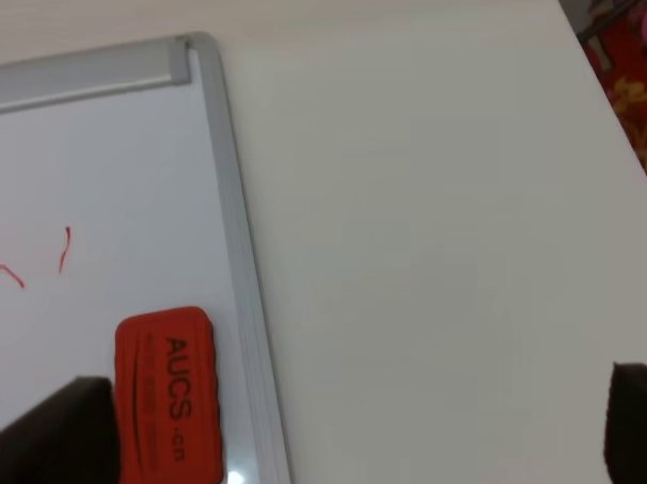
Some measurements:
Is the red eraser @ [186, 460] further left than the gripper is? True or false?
True
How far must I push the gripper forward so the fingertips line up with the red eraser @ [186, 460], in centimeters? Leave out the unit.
20
